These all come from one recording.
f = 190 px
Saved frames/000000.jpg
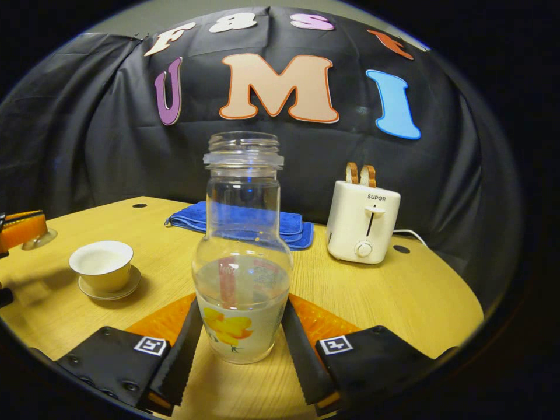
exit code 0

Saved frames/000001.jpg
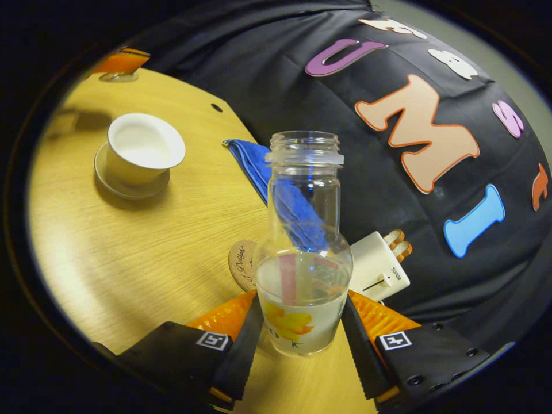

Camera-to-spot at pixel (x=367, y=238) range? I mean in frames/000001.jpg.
431 millimeters or so.

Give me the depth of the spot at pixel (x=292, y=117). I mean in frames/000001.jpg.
Somewhere near 586 millimeters.

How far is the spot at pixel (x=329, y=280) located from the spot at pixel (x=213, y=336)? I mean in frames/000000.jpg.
238 millimeters

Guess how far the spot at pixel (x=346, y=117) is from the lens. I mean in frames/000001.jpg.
497 millimeters or so.

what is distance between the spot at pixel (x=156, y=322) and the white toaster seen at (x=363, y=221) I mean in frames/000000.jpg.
Approximately 349 millimeters.

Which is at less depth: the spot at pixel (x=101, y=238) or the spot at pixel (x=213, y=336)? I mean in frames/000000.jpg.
The spot at pixel (x=213, y=336) is nearer.

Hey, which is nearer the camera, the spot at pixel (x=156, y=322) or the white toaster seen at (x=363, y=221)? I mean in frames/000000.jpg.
The spot at pixel (x=156, y=322), I think.

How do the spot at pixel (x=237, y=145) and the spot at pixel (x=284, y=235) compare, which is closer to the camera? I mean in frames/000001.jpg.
That would be the spot at pixel (x=284, y=235).

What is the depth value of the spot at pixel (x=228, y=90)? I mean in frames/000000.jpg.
Maybe 508 millimeters.

